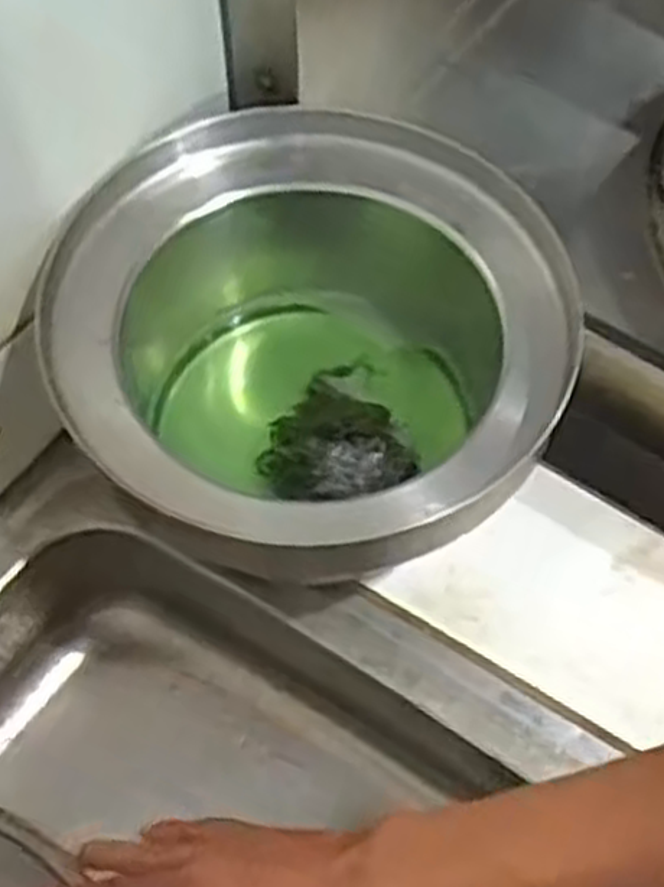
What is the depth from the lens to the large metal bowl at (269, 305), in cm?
69.4
